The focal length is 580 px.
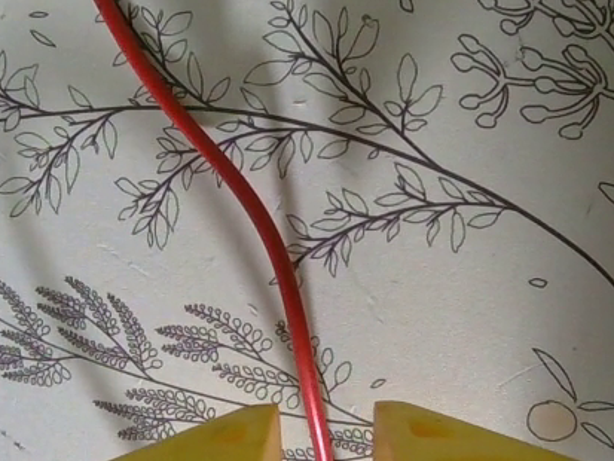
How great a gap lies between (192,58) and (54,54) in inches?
1.10

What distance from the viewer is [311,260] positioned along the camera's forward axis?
0.107 meters

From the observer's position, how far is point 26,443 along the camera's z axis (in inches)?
4.95

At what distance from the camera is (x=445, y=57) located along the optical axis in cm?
9.7

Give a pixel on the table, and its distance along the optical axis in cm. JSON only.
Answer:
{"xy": [510, 152], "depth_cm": 9.7}

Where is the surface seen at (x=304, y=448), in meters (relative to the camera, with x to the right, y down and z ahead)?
(-0.001, 0.042, 0.114)

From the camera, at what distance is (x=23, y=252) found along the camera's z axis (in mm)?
118

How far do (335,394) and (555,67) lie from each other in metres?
0.070

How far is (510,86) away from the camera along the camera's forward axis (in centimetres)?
9.6

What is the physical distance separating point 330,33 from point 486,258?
0.156 feet

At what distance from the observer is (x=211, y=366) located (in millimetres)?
114

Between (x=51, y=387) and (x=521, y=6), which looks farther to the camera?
(x=51, y=387)

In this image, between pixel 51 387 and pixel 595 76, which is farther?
pixel 51 387

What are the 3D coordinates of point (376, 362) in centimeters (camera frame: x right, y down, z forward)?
(1.3, 2.4, 10.8)

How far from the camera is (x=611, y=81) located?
0.092 meters

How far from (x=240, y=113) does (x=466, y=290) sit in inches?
2.03

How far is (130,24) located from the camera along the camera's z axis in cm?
10.6
